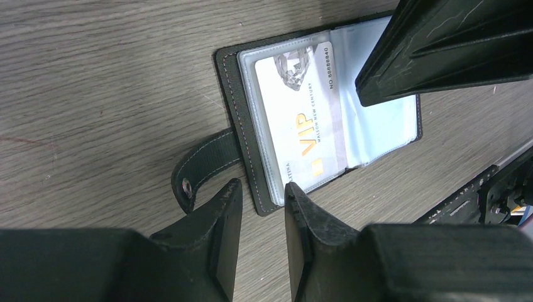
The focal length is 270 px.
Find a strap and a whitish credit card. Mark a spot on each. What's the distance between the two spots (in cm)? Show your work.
Strap: at (215, 154), depth ≈ 15.0 cm
Whitish credit card: at (296, 77), depth ≈ 15.7 cm
Gap across the image ≈ 6.4 cm
Depth gap = 15.7 − 15.0 = 0.7 cm
Distance = √(gap across the image² + depth gap²) = √(6.4² + 0.7²) = 6.4 cm
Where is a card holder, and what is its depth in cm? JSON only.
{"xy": [237, 145], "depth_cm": 15.5}
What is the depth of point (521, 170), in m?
0.350
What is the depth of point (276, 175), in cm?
16.6
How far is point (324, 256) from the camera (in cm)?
4.6
